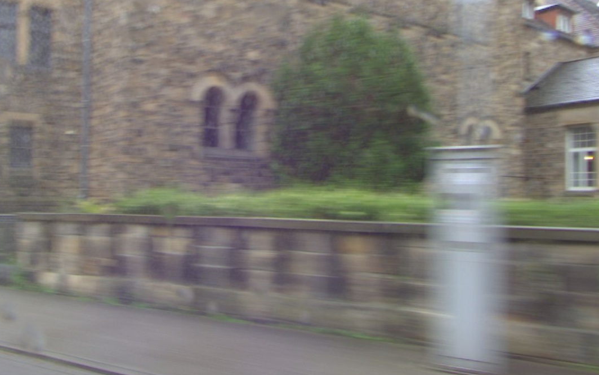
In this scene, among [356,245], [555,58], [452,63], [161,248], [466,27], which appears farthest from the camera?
[555,58]

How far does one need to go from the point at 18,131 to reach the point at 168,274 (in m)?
8.15

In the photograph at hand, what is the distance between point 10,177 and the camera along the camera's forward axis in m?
12.1

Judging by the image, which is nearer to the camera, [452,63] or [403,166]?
[403,166]

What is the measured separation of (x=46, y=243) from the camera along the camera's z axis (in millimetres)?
7414

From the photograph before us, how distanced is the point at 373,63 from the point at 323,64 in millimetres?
1098

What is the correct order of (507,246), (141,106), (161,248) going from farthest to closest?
(141,106), (161,248), (507,246)

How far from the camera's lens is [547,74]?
28.1m

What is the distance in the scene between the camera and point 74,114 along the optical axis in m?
13.1

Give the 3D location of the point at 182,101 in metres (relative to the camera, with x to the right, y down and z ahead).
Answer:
(-2.68, -1.91, 12.43)

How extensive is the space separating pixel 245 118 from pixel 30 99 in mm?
5435

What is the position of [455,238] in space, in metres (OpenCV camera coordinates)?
(1.23, 0.39, 4.64)

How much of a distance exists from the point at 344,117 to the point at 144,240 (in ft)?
22.6

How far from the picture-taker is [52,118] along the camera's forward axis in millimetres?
12691

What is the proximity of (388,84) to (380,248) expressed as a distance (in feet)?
25.4

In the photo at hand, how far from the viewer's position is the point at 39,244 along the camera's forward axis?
7443mm

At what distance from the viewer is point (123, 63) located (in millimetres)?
11575

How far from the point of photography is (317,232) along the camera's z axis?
5.80 metres

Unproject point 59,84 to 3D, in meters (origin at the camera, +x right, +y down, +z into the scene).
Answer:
(-5.83, -2.43, 12.84)

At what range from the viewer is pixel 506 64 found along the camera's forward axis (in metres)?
21.5

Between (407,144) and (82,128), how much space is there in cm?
787

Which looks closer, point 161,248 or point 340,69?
point 161,248

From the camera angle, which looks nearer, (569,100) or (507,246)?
(507,246)
